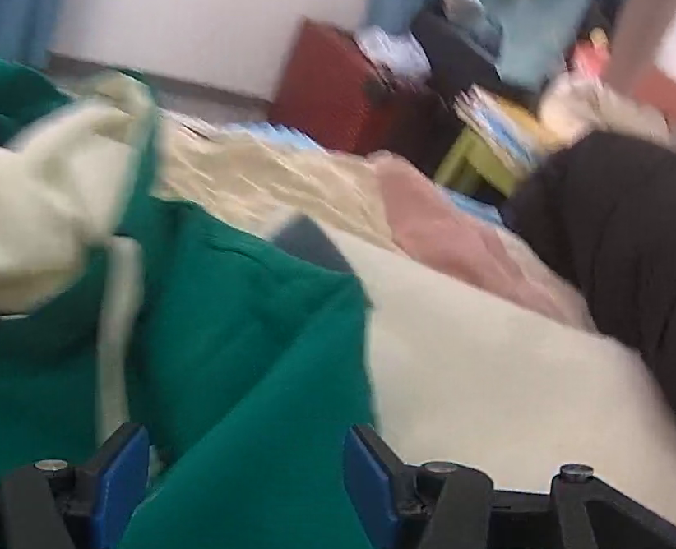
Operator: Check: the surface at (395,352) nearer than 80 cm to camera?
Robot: Yes.
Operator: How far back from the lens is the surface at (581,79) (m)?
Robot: 1.606 m from the camera.
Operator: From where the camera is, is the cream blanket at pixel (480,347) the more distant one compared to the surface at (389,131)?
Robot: No.
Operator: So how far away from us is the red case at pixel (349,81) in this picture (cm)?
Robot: Its depth is about 178.6 cm.
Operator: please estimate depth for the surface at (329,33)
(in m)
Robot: It's 1.934 m away.
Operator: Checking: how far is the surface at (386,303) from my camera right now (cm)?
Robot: 40.2 cm from the camera.
